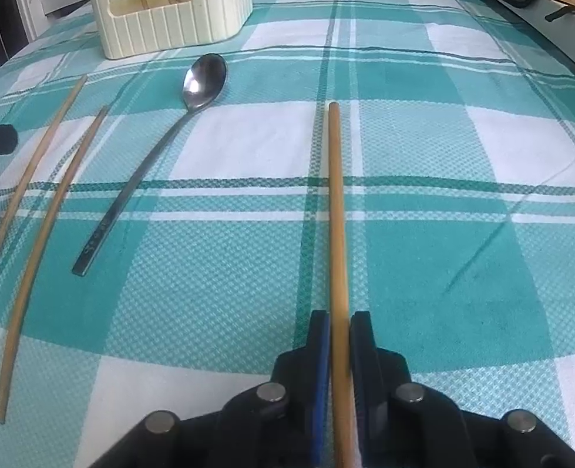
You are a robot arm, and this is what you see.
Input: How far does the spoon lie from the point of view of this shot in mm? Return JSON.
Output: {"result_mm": 227}
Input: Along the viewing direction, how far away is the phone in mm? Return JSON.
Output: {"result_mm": null}
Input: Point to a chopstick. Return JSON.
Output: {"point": [337, 219]}
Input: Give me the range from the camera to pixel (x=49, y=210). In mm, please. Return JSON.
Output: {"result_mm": 179}
